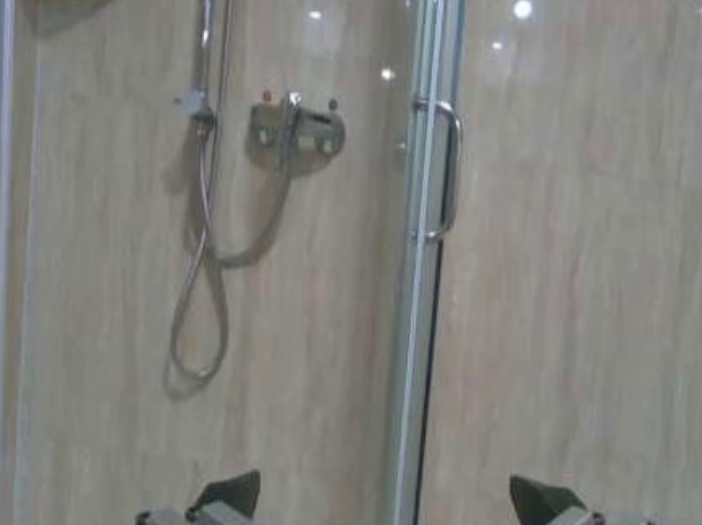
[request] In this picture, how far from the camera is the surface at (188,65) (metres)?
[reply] 1.229 metres
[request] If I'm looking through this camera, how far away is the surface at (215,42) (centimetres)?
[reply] 122.5 centimetres
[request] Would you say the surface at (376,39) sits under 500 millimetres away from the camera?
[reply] No
